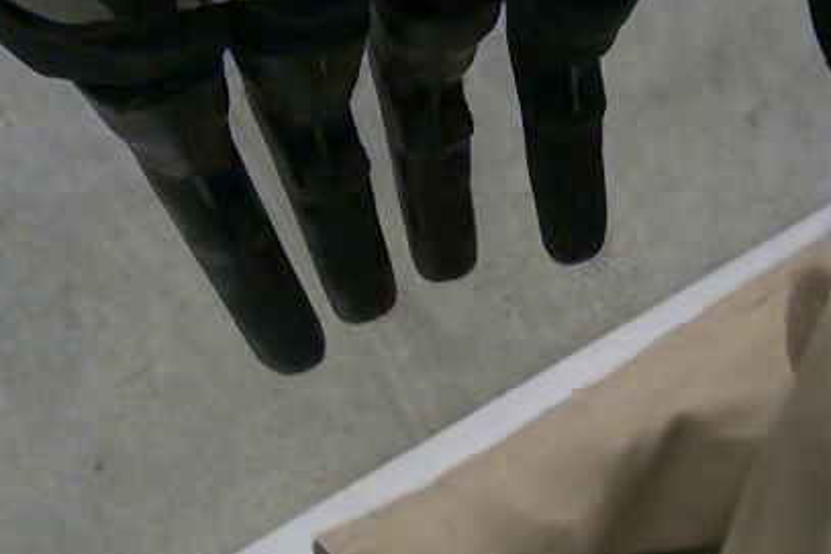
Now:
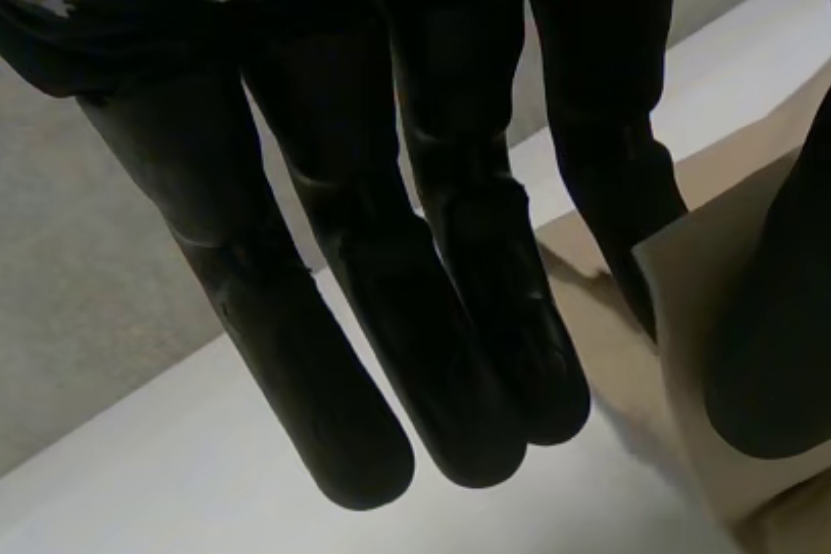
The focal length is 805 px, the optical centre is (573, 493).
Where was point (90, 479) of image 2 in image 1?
out of view
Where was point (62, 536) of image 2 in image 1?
out of view
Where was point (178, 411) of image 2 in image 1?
out of view
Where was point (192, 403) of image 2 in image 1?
out of view
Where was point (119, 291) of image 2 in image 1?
out of view
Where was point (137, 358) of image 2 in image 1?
out of view
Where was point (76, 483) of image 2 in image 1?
out of view
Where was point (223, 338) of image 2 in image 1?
out of view
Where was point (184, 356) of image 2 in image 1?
out of view
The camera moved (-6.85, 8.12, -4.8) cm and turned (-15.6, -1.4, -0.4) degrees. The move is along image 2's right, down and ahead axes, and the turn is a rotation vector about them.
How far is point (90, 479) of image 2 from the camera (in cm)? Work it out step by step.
Match in image 1: out of view, so can't triangulate
Estimated depth ≈ 48.8 cm
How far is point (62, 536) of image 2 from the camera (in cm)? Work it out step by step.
Match in image 1: out of view, so can't triangulate
Estimated depth ≈ 43.4 cm
